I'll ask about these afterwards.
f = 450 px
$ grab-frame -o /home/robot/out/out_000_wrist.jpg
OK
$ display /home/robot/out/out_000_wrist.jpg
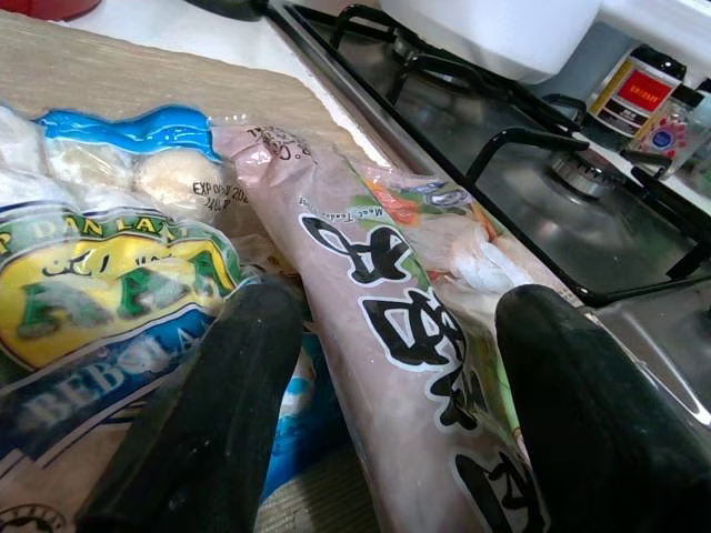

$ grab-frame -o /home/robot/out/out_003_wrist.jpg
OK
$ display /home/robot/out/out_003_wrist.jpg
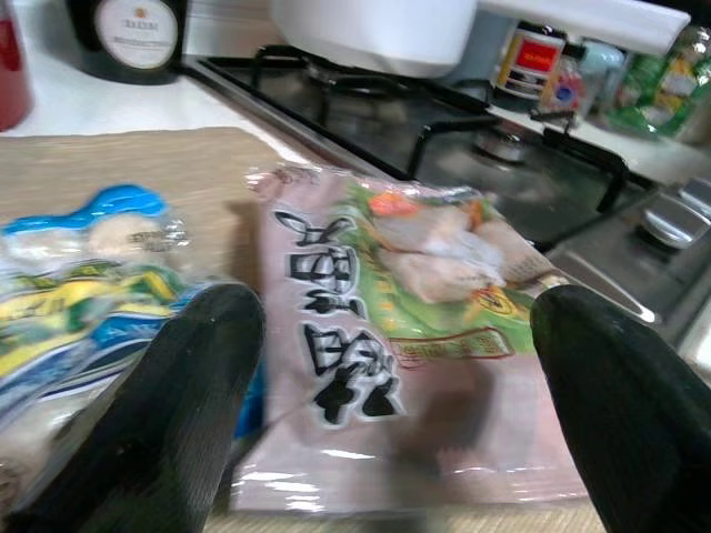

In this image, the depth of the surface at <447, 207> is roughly 223 millimetres.
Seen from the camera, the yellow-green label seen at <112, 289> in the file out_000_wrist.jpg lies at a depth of 94 millimetres.
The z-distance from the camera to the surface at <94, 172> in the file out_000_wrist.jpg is 125 millimetres.
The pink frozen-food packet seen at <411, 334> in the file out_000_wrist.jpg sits 96 millimetres from the camera.
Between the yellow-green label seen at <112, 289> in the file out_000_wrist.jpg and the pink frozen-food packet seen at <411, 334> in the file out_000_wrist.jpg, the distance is 64 millimetres.
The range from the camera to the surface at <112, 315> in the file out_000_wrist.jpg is 90 millimetres.
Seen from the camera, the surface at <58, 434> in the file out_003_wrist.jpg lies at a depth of 98 millimetres.
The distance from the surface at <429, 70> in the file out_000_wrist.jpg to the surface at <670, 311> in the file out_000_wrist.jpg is 213 millimetres.
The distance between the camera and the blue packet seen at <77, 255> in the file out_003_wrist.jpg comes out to 148 millimetres.
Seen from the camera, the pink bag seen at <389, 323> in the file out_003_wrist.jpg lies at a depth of 140 millimetres.
